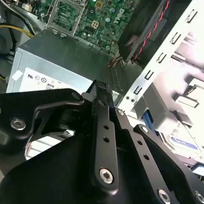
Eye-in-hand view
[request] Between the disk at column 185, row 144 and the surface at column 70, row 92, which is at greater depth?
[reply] The disk at column 185, row 144
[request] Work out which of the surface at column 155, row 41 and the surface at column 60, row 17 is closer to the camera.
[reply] The surface at column 155, row 41
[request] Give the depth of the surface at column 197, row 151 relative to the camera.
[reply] 327 millimeters
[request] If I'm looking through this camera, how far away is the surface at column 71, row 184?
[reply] 62 millimeters
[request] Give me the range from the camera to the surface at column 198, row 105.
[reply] 415 millimeters
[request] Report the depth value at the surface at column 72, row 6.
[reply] 290 millimeters
